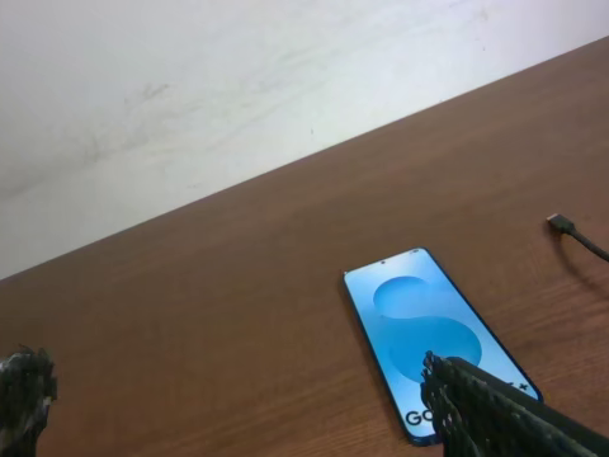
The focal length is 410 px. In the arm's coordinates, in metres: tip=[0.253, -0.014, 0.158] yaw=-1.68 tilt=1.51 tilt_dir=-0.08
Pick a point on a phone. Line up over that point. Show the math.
Phone: at (419, 317)
Where the gripper would land: below the picture
Error right in the picture ≈ 0.069 m
Error up in the picture ≈ 0.159 m
Picture right, in the arm's axes = (cos(yaw), sin(yaw)) = (cos(-1.68), sin(-1.68)) = (-0.109, -0.994)
Picture up, in the arm's axes = (-sin(yaw), cos(yaw)) = (0.994, -0.109)
Move = error right × picture right + error up × picture up = 0.069 × (-0.109, -0.994) + 0.159 × (0.994, -0.109) = (0.151, -0.086) m
Target = tip + move = (0.253, -0.014) + (0.151, -0.086) = (0.404, -0.100) m
Length of the move = √(0.151² + (-0.086)²) = 0.174 m
Lined up before the move (within 0.02 m)? 0.174 ≥ 0.02, so no
